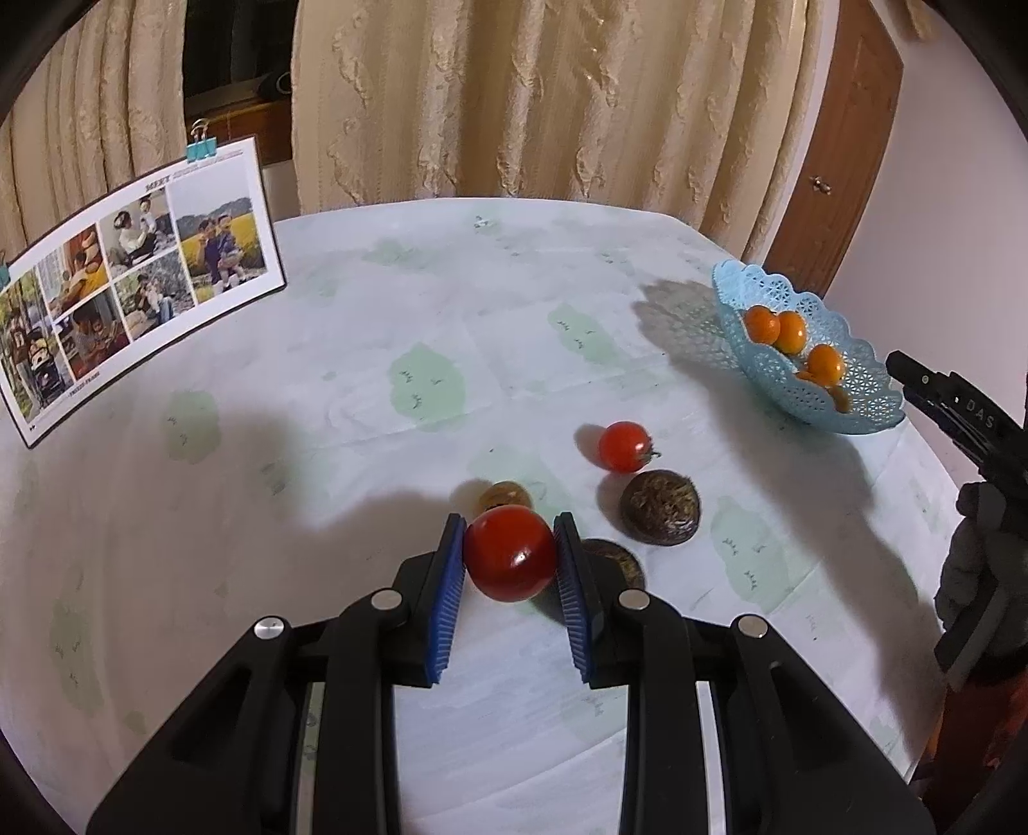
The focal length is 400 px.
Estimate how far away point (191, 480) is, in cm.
15.8
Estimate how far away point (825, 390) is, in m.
0.186
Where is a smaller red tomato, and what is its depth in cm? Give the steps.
Pixel: (623, 446)
Edge pixels: (596, 458), (650, 437)
Apparent span = √((650 - 596)² + (458 - 437)²) = 58 px
Actual span ≈ 3.0 cm
Depth = focal length · actual span / apparent span = 400 · 3.0 / 58 = 20.7 cm
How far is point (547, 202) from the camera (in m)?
0.440
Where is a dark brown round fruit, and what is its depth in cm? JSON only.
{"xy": [661, 507], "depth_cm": 16.5}
